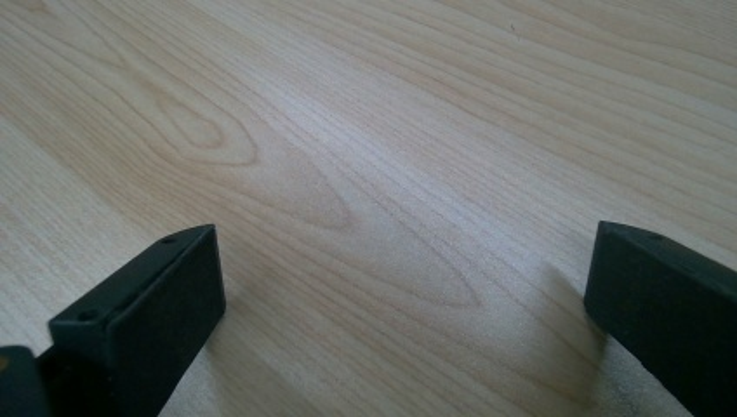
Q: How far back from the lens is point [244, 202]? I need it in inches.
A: 4.4 inches from the camera.
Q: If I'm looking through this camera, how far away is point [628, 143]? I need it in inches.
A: The camera is 4.8 inches from point [628, 143].
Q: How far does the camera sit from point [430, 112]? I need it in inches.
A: Looks like 5.0 inches.
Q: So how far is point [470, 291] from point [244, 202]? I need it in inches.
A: Best guess: 2.7 inches.
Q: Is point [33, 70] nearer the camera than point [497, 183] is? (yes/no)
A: No
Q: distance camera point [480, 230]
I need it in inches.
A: Roughly 4.2 inches from the viewpoint.
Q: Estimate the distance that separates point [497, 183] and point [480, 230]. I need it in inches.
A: Straight line: 0.7 inches.
